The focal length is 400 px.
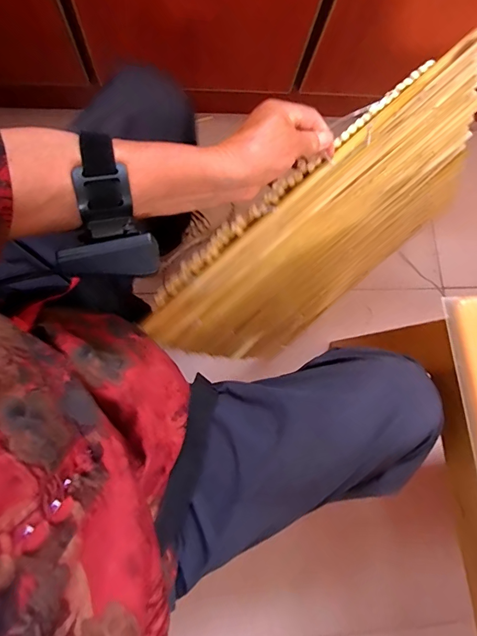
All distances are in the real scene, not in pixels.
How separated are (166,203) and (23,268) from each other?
22.2 cm

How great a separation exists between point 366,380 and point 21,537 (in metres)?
0.309

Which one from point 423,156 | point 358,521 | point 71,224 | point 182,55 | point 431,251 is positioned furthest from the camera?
point 431,251

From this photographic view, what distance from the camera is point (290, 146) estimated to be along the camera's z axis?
299 millimetres

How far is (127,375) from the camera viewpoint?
0.366 meters

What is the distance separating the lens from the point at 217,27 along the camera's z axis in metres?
0.568

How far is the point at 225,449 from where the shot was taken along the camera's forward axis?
422 mm

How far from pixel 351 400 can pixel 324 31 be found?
577mm

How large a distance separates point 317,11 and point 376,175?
33.5 centimetres

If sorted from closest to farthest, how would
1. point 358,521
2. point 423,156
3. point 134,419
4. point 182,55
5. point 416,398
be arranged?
point 134,419 < point 416,398 < point 423,156 < point 182,55 < point 358,521

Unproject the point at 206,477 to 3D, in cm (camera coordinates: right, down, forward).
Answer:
(-3.1, 14.7, 41.4)

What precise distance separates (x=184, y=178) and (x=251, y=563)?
2.442ft

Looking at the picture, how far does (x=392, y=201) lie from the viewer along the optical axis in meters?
0.520

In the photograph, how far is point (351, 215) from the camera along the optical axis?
48.0 centimetres

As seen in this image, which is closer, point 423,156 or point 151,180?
point 151,180

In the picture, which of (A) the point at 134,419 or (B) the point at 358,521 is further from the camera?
(B) the point at 358,521

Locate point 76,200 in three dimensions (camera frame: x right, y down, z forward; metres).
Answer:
(-0.110, -0.081, 0.264)

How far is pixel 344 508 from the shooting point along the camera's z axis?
30.87 inches

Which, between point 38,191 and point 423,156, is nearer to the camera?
point 38,191

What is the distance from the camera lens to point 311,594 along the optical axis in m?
0.770

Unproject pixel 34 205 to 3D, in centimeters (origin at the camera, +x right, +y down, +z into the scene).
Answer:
(-13.3, -7.5, 25.4)

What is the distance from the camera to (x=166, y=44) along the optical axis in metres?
0.587

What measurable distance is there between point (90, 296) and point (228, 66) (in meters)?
0.478
